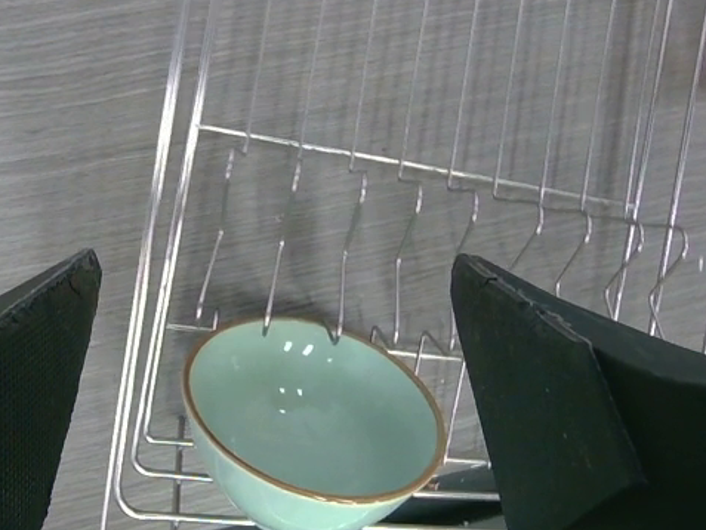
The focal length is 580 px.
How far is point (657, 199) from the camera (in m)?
0.379
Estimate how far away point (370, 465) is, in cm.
25.5
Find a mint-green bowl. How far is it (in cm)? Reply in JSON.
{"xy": [315, 424], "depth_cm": 28.0}
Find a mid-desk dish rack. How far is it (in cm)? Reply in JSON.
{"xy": [175, 133], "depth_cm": 33.9}
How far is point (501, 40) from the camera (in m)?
0.367
